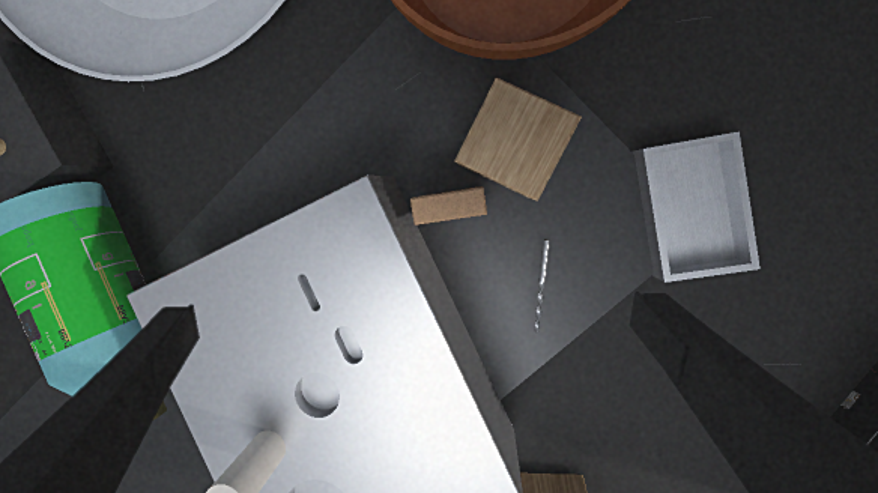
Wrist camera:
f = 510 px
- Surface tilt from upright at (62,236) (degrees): 45
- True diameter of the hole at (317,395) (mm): 21
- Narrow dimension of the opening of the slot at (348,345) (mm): 9
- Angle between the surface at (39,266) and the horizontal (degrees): 18
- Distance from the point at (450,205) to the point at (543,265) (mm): 77
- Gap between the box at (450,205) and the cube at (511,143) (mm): 5
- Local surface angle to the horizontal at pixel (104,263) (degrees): 70
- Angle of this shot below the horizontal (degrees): 82
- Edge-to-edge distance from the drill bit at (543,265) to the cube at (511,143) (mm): 24
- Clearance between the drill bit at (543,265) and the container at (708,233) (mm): 50
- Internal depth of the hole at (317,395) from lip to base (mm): 9
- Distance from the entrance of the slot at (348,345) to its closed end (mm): 7
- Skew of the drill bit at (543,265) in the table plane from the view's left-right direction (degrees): 85
